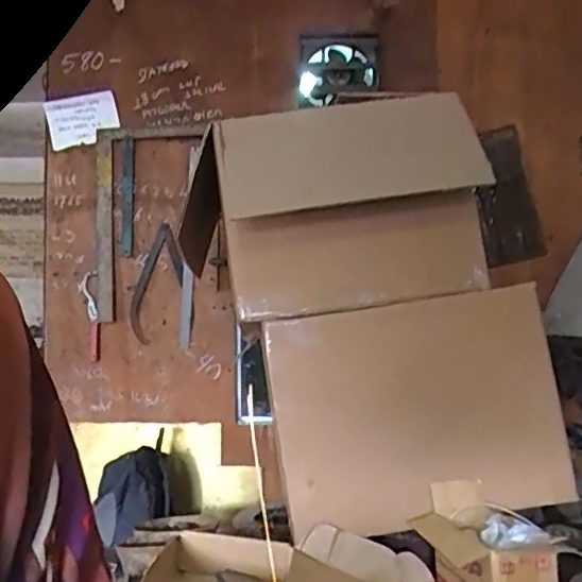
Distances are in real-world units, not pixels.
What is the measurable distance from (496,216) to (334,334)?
1.040 m

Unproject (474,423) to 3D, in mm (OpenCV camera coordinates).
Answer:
(368, 266, 1225)

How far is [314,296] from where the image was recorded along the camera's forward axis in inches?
48.27

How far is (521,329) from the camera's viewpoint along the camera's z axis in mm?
1215

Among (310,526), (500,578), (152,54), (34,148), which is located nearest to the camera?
(500,578)

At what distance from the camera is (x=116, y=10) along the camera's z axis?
173.5 cm

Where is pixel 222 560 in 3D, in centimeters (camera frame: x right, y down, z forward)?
(-12.2, 47.9, 108.4)

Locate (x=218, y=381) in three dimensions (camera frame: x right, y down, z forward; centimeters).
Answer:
(-21.9, 27.4, 183.9)

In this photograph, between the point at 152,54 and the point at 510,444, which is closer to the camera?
the point at 510,444

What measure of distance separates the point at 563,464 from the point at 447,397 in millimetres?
245

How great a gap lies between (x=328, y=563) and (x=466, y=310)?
0.542 m

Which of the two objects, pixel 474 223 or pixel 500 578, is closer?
pixel 500 578

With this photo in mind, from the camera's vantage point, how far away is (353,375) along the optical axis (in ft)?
3.778

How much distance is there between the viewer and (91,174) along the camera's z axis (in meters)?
1.795

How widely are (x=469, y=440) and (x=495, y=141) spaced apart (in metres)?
0.962

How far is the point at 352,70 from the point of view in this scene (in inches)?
69.02

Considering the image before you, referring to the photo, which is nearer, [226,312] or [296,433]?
[296,433]

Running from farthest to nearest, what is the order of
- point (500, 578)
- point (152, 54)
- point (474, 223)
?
point (152, 54)
point (474, 223)
point (500, 578)

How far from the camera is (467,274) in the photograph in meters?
1.193

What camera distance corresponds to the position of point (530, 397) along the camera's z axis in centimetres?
123.6

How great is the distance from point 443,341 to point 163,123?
105.6cm

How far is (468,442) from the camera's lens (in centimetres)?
120.0

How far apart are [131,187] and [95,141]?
0.549ft
